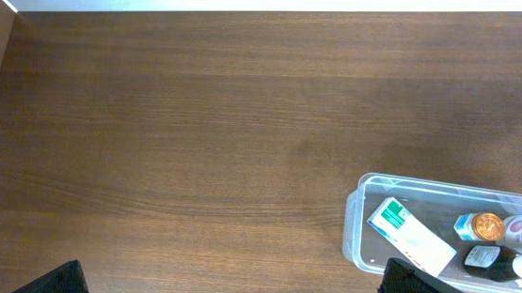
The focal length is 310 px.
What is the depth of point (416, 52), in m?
0.570
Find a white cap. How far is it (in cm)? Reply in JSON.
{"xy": [519, 267], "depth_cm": 37.2}
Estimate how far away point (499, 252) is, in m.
0.411
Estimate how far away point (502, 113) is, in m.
0.530
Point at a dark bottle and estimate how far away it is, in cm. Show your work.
Location: (490, 263)
Edge pixels: (495, 281), (503, 247)
Apparent size = sqrt((503 - 495)^2 + (281 - 247)^2) = 35 px
Actual size: about 4.8 cm
Distance = focal length * actual size / apparent size = 310 * 4.8 / 35 = 42.5 cm
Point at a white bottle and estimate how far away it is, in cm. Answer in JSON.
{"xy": [519, 239], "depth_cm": 41.0}
